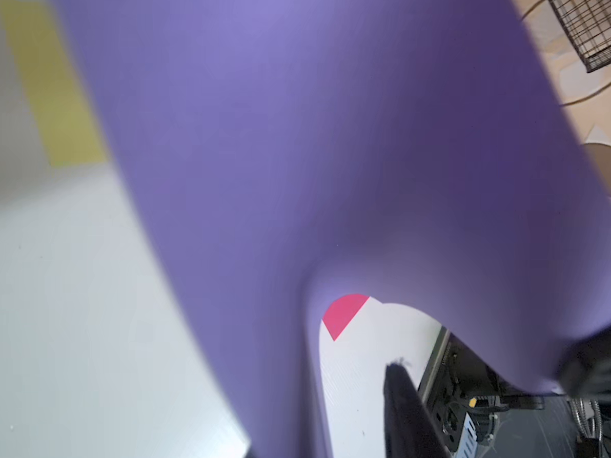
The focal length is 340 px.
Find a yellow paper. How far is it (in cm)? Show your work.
Pixel: (68, 131)
Opposite edges: (21, 1), (80, 163)
Size in pixels = sqrt((80 - 21)^2 + (163 - 1)^2) = 172 px
Real size ≈ 14.4 cm
Distance = focal length * real size / size in pixels = 340 * 14.4 / 172 = 28.5 cm
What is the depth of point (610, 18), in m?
0.48
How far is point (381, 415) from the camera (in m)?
0.41
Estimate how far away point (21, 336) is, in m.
0.23
